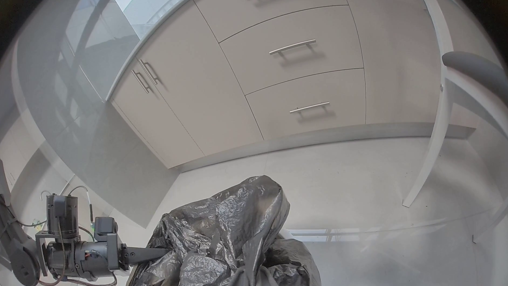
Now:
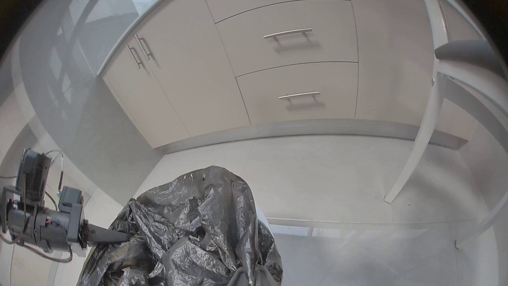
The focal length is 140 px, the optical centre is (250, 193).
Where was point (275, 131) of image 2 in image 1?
[288, 144]
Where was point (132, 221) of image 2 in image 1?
moved
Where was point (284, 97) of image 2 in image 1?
[294, 111]
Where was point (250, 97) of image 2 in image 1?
[261, 114]
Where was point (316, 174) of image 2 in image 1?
[333, 184]
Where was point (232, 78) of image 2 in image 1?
[241, 97]
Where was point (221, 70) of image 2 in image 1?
[229, 89]
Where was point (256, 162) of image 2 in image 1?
[273, 177]
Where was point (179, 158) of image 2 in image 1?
[194, 177]
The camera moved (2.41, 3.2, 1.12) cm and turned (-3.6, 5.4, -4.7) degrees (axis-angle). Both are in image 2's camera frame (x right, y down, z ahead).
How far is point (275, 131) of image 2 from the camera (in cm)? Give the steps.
Match in image 1: (288, 144)
Lens distortion: small
With the camera's turn undone = (288, 144) rotated by (3.6, -5.4, 4.7) degrees = (279, 138)
Shift in y = 138 - 131 = 7 px, too small to triangulate
Depth ≈ 66.8 cm
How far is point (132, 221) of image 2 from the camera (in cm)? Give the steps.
Match in image 1: it moved, so can't triangulate
Depth ≈ 18.2 cm
